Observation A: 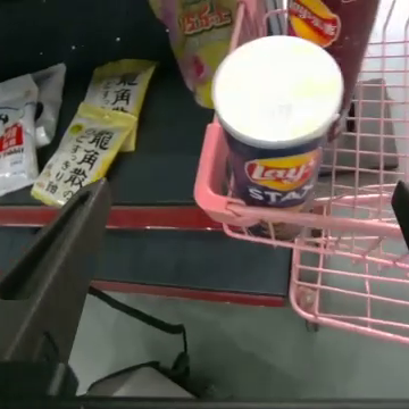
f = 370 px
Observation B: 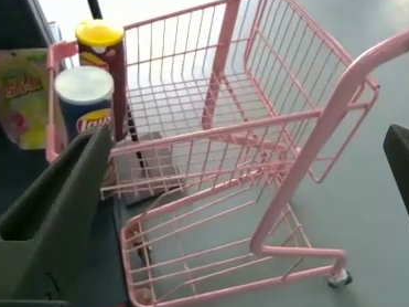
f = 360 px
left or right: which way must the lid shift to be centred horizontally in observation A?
left
